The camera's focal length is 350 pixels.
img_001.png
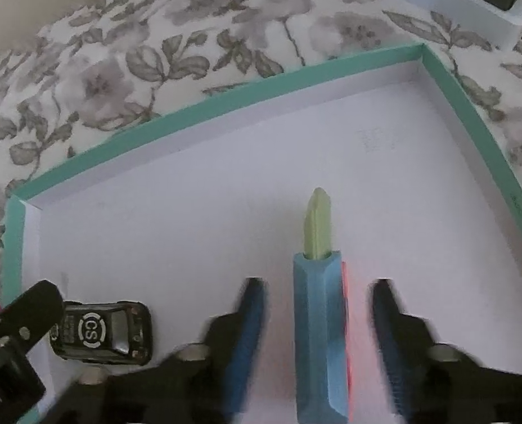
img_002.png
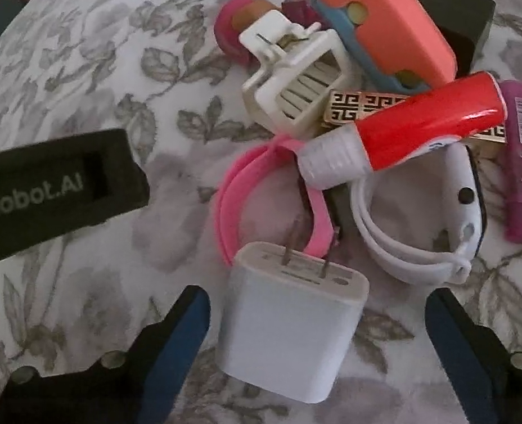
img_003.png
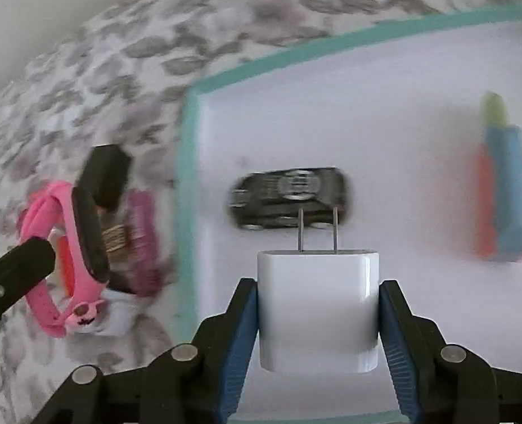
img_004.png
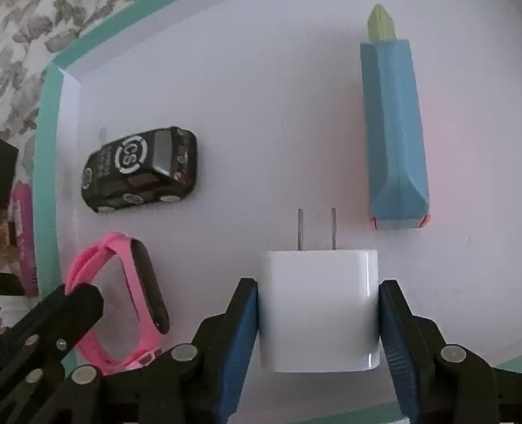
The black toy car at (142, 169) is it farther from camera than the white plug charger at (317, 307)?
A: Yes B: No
A
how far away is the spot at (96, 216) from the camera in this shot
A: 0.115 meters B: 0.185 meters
B
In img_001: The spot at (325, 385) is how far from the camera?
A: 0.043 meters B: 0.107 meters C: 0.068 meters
B
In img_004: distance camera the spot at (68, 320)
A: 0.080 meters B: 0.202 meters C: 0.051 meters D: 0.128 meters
D
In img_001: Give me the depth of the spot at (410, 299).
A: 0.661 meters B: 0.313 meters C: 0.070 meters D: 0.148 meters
D
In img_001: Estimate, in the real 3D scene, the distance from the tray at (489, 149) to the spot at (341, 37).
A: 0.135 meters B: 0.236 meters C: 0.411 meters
A
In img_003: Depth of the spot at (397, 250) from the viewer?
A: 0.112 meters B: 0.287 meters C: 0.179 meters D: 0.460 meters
C
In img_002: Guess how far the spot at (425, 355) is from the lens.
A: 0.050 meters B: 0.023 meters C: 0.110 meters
C
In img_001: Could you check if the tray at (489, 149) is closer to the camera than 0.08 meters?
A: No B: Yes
A
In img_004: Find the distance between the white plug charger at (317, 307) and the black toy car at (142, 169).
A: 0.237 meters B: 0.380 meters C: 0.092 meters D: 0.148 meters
C
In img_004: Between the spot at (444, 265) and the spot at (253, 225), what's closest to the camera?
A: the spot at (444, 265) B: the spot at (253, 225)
A
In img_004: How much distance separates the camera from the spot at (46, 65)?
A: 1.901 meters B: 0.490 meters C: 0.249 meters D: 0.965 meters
C
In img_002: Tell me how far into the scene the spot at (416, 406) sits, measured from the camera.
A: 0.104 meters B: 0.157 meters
A
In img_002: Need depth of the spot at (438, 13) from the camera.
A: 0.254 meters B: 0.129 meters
B
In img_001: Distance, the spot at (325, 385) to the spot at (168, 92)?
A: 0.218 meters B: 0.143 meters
A
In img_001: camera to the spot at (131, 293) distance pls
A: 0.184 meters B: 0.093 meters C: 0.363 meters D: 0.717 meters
A
